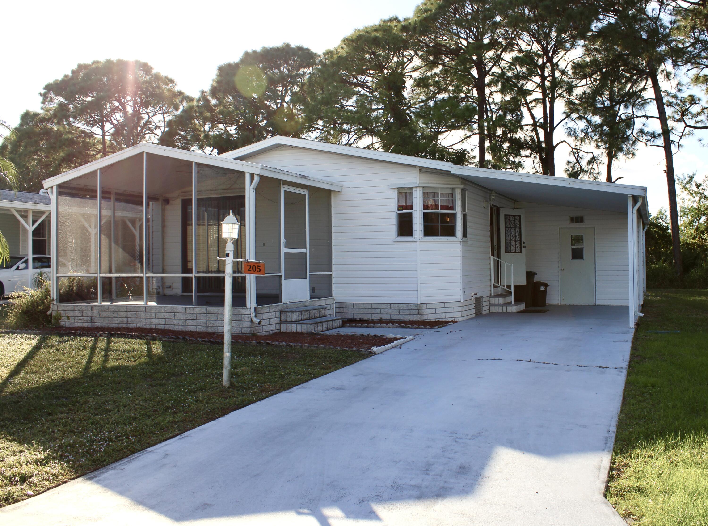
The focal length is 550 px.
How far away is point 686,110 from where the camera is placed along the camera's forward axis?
21734 mm

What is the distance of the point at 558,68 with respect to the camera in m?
20.2

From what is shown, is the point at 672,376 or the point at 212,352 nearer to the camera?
the point at 672,376

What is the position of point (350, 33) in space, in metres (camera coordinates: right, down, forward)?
(-0.12, -8.80, 21.17)

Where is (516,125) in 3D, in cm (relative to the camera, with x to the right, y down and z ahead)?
(582, -494, 1978)

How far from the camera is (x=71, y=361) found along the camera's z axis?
7.33m

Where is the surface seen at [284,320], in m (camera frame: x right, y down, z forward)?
(-1.22, 1.00, 9.70)

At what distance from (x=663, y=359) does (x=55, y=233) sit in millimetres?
10478

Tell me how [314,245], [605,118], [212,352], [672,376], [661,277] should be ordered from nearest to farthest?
[672,376]
[212,352]
[314,245]
[605,118]
[661,277]

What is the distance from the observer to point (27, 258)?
53.9 ft

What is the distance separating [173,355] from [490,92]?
54.4 feet

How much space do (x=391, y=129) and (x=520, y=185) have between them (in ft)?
32.4

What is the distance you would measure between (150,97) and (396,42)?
51.9 ft

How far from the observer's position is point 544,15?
18.8 m

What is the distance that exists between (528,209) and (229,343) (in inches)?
427

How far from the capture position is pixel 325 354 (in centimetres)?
761

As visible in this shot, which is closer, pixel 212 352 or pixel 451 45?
pixel 212 352

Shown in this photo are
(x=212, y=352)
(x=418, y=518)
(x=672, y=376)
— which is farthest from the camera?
(x=212, y=352)

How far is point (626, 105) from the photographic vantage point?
67.6 feet

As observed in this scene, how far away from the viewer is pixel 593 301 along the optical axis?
1405 cm

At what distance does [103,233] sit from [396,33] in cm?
1390

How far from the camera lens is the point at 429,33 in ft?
65.3

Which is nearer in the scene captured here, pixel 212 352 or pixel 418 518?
pixel 418 518
